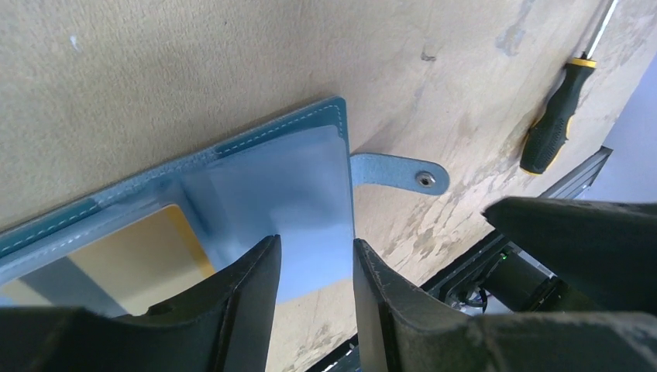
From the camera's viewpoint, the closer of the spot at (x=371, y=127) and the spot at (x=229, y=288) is the spot at (x=229, y=288).
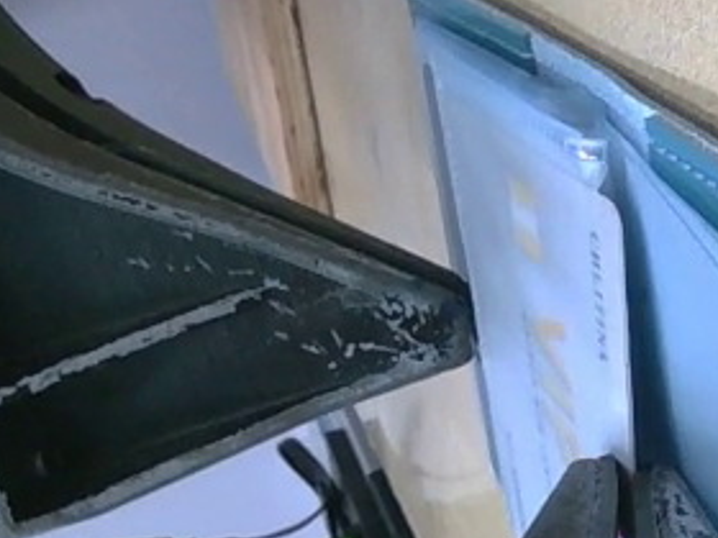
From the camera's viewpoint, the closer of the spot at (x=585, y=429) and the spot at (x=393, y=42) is the spot at (x=585, y=429).
